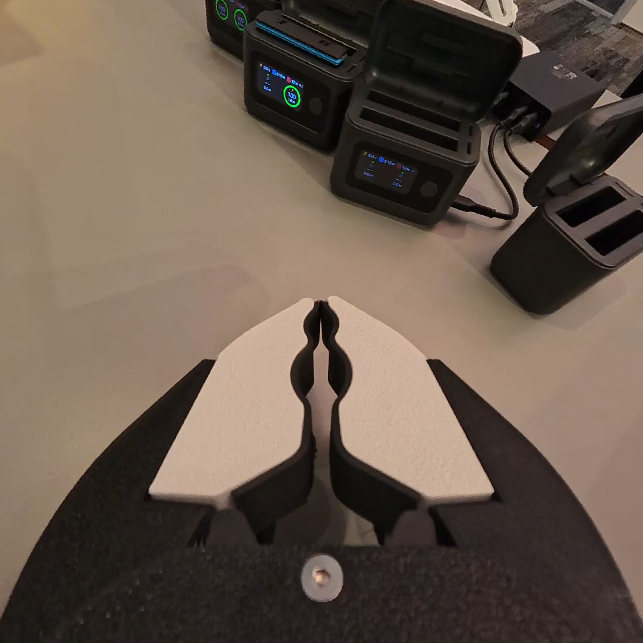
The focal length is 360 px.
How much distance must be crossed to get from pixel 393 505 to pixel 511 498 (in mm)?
21

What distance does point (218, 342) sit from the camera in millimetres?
167

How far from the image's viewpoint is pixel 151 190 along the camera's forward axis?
0.205m

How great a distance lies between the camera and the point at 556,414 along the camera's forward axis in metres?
0.181

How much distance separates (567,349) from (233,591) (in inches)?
8.57

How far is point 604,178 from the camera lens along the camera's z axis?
0.676ft

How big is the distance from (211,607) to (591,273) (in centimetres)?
20.1

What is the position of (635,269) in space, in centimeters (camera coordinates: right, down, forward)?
(21.8, -3.5, 24.9)

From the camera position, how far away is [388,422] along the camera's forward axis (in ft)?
0.253

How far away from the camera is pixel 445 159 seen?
7.45 inches

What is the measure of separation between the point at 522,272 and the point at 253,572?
0.671ft

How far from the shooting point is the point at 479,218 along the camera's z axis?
0.805 feet

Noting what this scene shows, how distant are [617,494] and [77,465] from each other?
0.760ft

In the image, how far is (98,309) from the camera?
164 millimetres

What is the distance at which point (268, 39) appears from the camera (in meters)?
0.213

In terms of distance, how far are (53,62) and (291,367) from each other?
294 mm

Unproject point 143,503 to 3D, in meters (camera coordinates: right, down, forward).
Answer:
(-0.031, 0.032, 0.062)

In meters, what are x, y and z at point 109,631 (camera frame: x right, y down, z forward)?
(-0.026, 0.039, 0.044)
